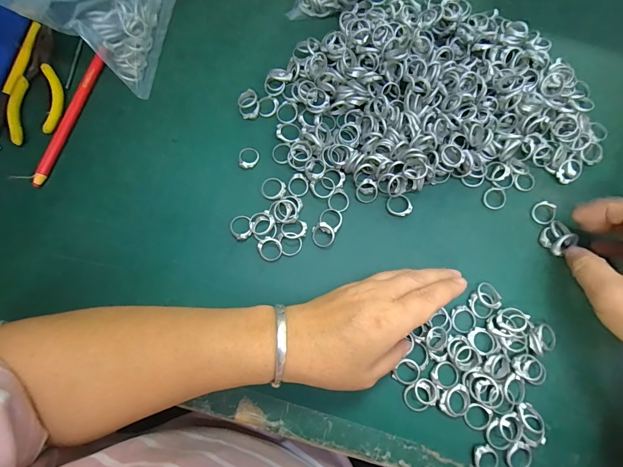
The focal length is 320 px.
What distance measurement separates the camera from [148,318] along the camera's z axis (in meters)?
0.218

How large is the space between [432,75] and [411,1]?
0.092 m

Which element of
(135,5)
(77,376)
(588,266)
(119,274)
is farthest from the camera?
(135,5)

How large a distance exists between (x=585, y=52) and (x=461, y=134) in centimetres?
17.3

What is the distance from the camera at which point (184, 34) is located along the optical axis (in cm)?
32.6

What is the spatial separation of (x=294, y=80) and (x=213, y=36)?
94 millimetres

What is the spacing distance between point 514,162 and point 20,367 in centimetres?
40.2

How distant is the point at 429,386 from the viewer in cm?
26.0

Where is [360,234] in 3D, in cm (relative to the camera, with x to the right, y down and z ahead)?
(4.4, 0.1, 29.0)

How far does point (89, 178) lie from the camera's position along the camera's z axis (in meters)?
0.296

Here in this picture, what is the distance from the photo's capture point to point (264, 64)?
12.58 inches

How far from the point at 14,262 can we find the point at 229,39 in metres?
0.279

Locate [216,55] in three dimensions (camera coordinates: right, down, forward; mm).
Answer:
(-94, -175, 317)

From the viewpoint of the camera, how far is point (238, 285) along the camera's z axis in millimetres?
278

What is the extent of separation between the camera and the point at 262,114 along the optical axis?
30.8 centimetres

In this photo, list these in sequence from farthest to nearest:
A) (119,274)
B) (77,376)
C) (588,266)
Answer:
(119,274) → (588,266) → (77,376)

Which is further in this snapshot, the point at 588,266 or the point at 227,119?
the point at 227,119

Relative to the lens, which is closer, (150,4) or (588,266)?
(588,266)

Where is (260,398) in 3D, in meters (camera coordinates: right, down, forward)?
(-0.041, 0.133, 0.260)

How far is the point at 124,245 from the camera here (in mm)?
288

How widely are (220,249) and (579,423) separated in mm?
327

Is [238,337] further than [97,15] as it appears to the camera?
No

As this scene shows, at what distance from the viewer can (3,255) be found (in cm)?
27.7
